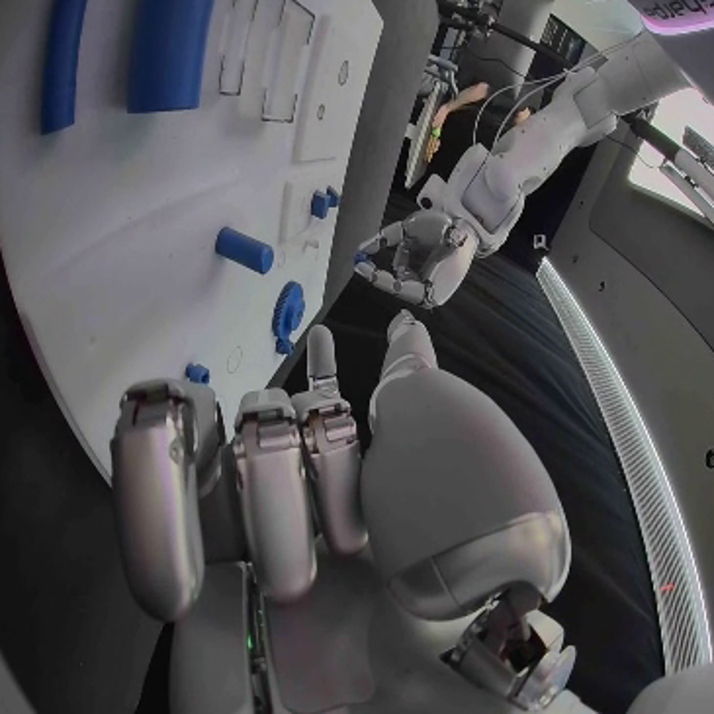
Point (517, 276) is how far from the camera (centimeters)? Leave out the unit.
=> 216
How far would I have to move to get from point (554, 253) to point (245, 339) in a straight line (centimeters)? Leave out the unit.
=> 324
Which of point (535, 378) and point (595, 589) is at the front, depth-wise?
=> point (595, 589)
Tell me the distance between point (535, 378) and point (595, 589). [centimeters] Leave out the unit.
=> 89
What's farther from the viewpoint: point (245, 339) or point (523, 229)?
=> point (523, 229)
